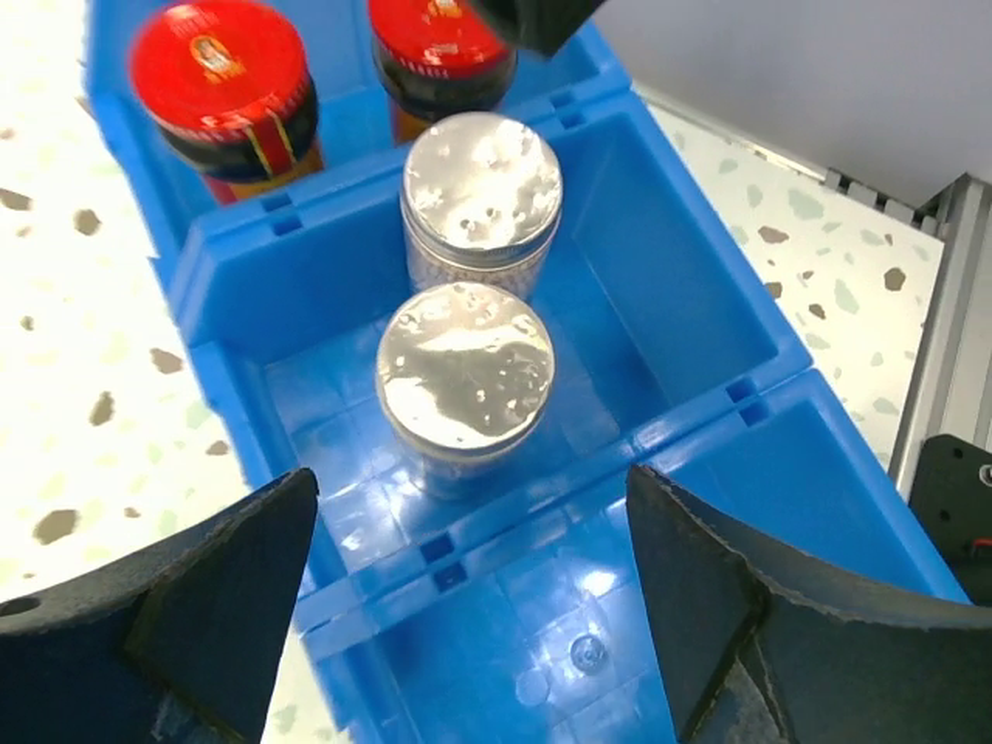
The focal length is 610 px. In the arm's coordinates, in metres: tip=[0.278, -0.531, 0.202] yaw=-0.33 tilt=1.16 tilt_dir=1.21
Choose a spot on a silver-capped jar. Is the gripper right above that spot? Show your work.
Silver-capped jar: at (481, 200)
Where the gripper would land: (465, 509)
Gap right in the image ≈ 0.003 m
Gap up in the image ≈ 0.100 m
Image right, in the arm's axes = (cos(yaw), sin(yaw)) = (cos(-0.33), sin(-0.33)) = (0.946, -0.324)
Image up, in the arm's axes = (-sin(yaw), cos(yaw)) = (0.324, 0.946)
Move = gap right × image right + gap up × image up = 0.003 × (0.946, -0.324) + 0.100 × (0.324, 0.946) = (0.035, 0.094) m
New position = tip + move = (0.278, -0.531) + (0.035, 0.094) = (0.313, -0.437) m
Distance to move = √(0.035² + 0.094²) = 0.100 m
Lined up (within 0.02 m)? 0.100 ≥ 0.02, so no
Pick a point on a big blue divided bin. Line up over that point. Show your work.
Big blue divided bin: at (670, 334)
Where the gripper would land: (465, 509)
Gap right in the image ≈ 0.109 m
Gap up in the image ≈ 0.101 m
Image right, in the arm's axes = (cos(yaw), sin(yaw)) = (cos(-0.33), sin(-0.33)) = (0.946, -0.324)
Image up, in the arm's axes = (-sin(yaw), cos(yaw)) = (0.324, 0.946)
Move = gap right × image right + gap up × image up = 0.109 × (0.946, -0.324) + 0.101 × (0.324, 0.946) = (0.136, 0.060) m
New position = tip + move = (0.278, -0.531) + (0.136, 0.060) = (0.414, -0.471) m
Distance to move = √(0.136² + 0.060²) = 0.149 m
Lined up before moving (within 0.02 m)? 0.149 ≥ 0.02, so no
